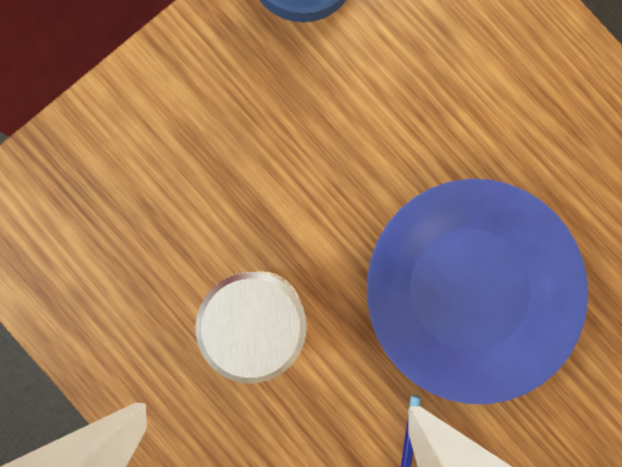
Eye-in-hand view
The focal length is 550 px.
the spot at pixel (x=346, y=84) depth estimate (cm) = 46.2
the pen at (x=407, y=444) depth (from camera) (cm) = 43.8
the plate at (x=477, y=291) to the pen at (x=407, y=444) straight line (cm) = 13.5
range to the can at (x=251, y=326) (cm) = 32.5
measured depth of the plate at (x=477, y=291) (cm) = 45.2
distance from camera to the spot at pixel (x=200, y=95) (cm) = 45.7
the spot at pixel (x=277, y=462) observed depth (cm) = 44.0
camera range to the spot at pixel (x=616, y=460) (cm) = 45.1
